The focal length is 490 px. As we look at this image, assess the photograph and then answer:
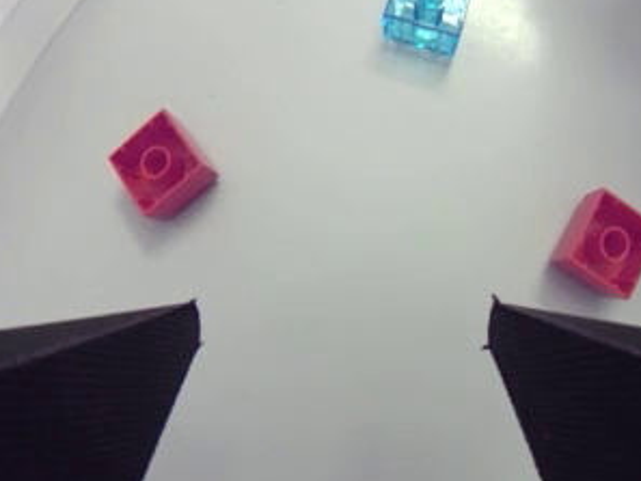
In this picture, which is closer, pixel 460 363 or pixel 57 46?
pixel 460 363

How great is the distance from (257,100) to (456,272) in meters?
0.110

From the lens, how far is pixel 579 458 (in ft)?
0.225

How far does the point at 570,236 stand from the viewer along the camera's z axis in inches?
6.68

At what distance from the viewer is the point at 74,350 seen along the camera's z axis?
0.064 m

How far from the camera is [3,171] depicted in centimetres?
21.9

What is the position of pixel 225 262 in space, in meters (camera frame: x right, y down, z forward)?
(-0.039, 0.009, 0.200)

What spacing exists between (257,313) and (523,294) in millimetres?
107

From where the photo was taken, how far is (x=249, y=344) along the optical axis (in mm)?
196

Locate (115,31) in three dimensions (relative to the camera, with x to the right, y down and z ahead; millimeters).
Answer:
(-105, -103, 216)

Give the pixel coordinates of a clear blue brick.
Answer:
(426, 3)

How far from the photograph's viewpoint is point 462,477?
181 millimetres

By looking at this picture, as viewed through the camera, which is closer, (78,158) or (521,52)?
(521,52)

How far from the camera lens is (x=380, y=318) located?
7.48 inches

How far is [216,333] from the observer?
198 millimetres

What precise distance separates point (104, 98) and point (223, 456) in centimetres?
17.3

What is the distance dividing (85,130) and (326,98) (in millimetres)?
118
